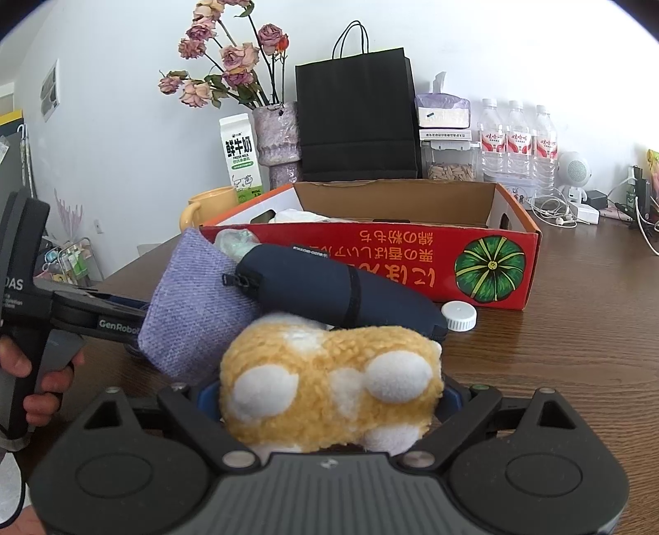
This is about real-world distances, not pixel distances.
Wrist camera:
- Now find how far pixel (187, 67) is from pixel (556, 172).
- I get 108.5 centimeters.
- Would you say pixel (120, 190) or pixel (187, 67) is farther from the camera?
- pixel (120, 190)
- Which is at a greater distance from the camera, pixel (263, 195) or pixel (100, 129)?
- Pixel (100, 129), by depth.
- How far do you reckon pixel (120, 190) is from pixel (245, 342)?
- 142.3 centimeters or so.
